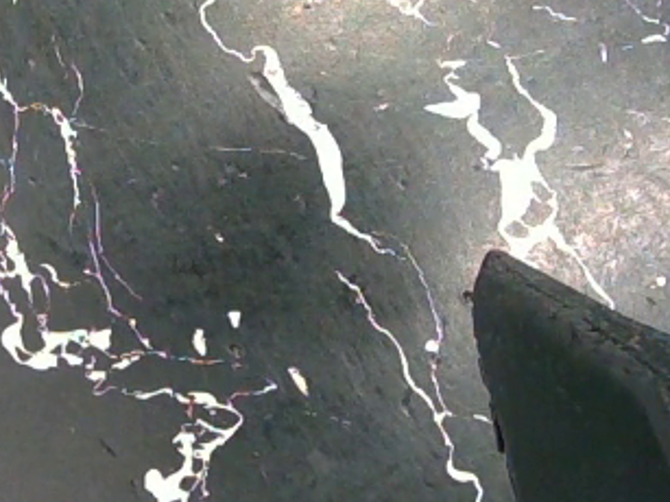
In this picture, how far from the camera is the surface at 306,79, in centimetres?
22.3 centimetres
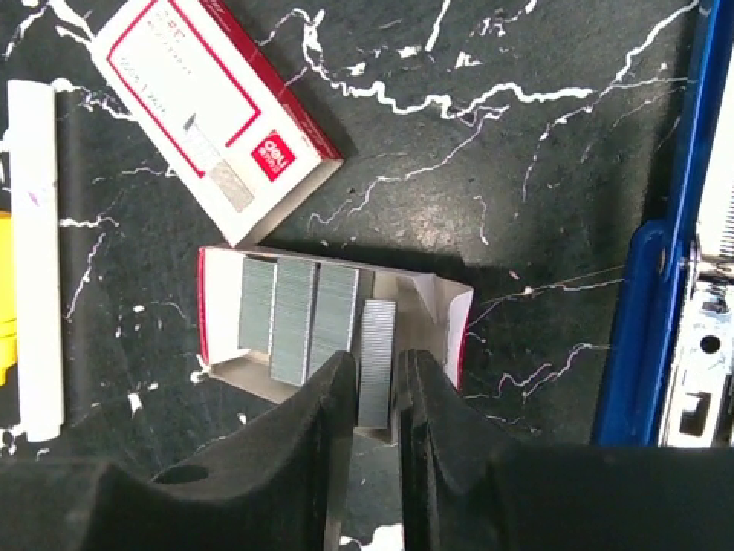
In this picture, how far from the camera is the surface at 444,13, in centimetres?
15.3 centimetres
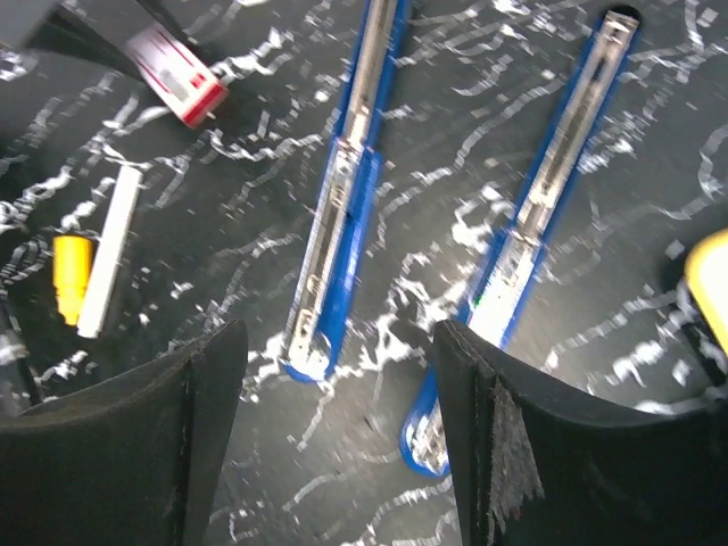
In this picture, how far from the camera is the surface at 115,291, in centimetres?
31.7 centimetres
